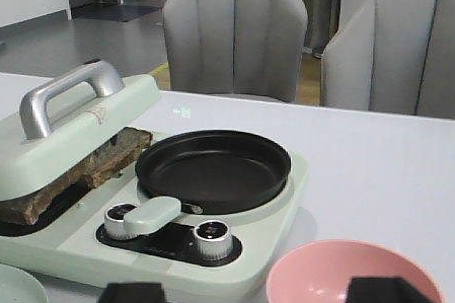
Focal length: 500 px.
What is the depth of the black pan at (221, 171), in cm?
51.6
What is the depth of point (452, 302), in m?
0.458
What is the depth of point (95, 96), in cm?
54.2
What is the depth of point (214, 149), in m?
0.597
